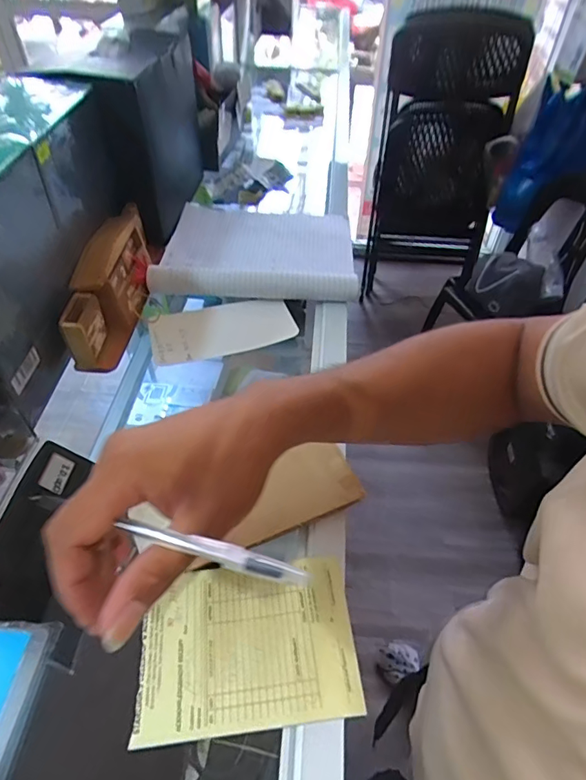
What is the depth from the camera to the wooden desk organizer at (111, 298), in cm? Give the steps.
Edges: (137, 209), (77, 370)
Actual size parallel to the image plane ≈ 19.4 cm
Size in the image = sqrt((137 - 77)^2 + (370 - 209)^2) = 172 px
Focal length ≈ 480 px
Depth = focal length * actual size / size in the image = 480 * 19.4 / 172 = 54.1 cm
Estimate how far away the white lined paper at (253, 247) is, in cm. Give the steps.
Edges: (148, 269), (358, 278)
Actual size parallel to the image plane ≈ 28.0 cm
Size in the image = sqrt((358 - 148)^2 + (278 - 269)^2) = 210 px
Depth = focal length * actual size / size in the image = 480 * 28.0 / 210 = 64.0 cm
